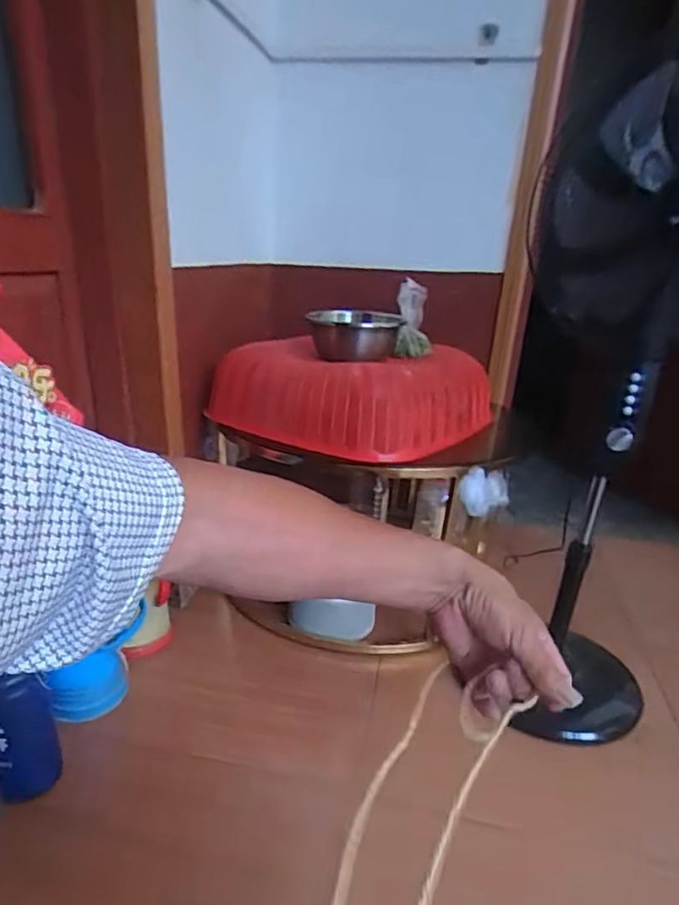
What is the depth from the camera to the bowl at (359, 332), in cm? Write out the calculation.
Edge pixels: (306, 320), (401, 320)
True size parallel to the image plane ≈ 22.5 cm
Size in pixels = 401 - 306 = 95 px
Focal length ≈ 560 px
Distance = focal length · true size / size in pixels = 560 · 22.5 / 95 = 132.6 cm
